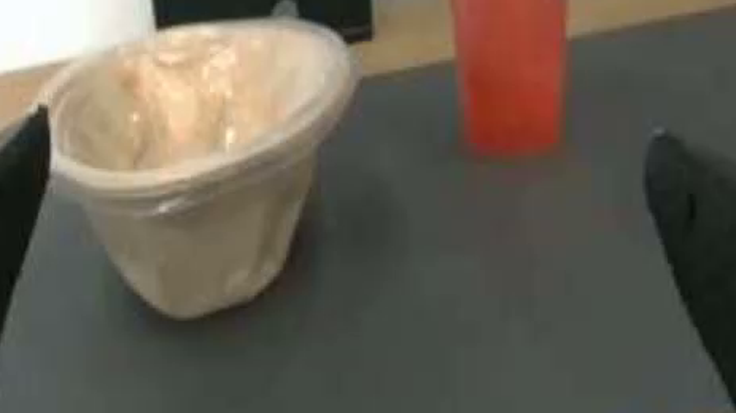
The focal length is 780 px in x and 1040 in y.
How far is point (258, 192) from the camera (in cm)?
29.7
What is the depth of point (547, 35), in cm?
40.9
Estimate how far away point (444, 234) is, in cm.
37.2
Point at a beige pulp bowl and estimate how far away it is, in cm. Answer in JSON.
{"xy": [188, 129], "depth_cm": 43.2}
